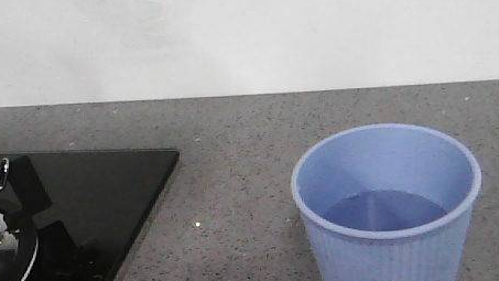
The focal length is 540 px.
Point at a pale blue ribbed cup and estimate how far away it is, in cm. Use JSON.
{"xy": [386, 236], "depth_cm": 21.3}
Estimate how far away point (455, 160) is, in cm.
25.0
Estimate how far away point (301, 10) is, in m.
0.485
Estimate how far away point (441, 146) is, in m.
0.256
